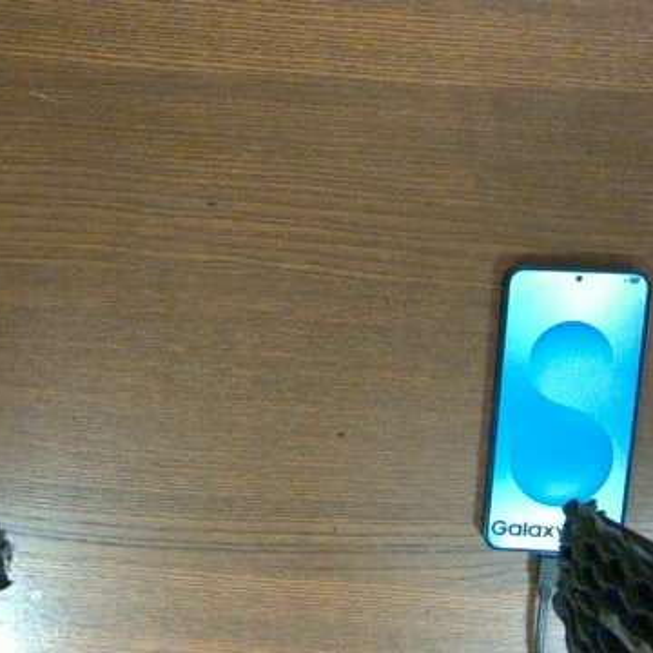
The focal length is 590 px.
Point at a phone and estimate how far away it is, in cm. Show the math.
Pixel: (574, 320)
Edge pixels: (551, 550), (579, 268)
Span in pixels = sqrt((579 - 551)**2 + (550 - 268)**2) = 283 px
True span ~ 15.8 cm
Distance = focal length * true span / span in pixels = 590 * 15.8 / 283 = 32.9 cm
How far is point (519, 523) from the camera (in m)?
0.329
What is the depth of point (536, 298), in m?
0.314
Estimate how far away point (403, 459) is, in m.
0.334
